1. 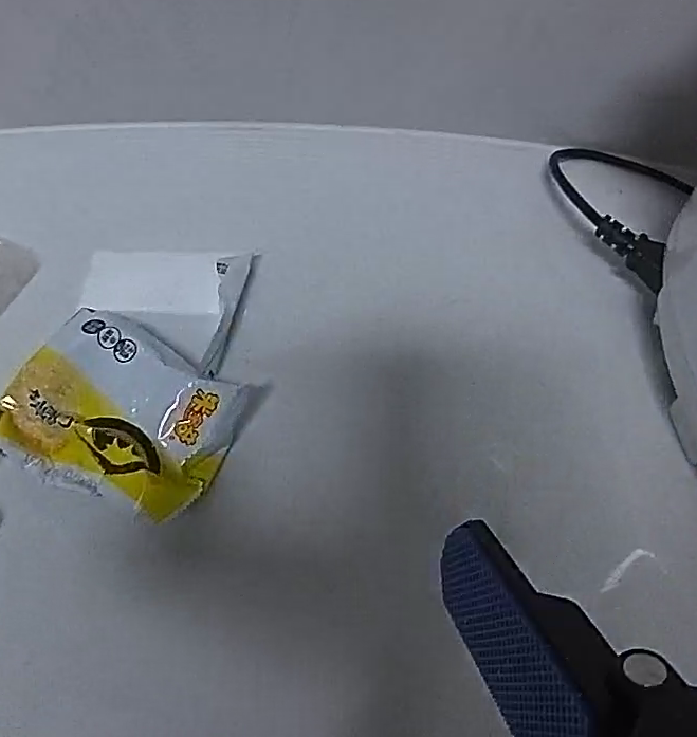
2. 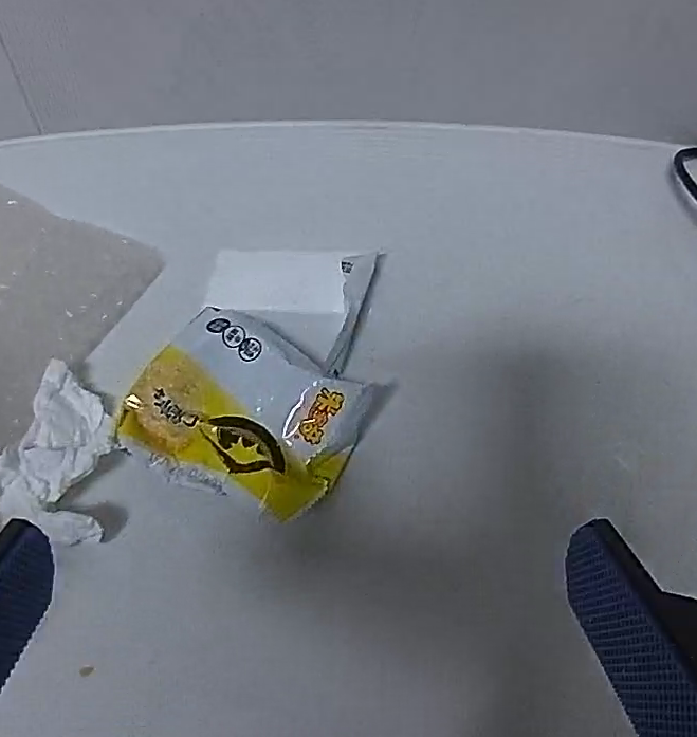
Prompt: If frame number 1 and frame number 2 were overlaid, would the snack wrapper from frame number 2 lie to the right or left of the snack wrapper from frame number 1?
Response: right

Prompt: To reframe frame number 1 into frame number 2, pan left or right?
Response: left

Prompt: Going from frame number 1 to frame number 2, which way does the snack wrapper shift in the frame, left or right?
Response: right

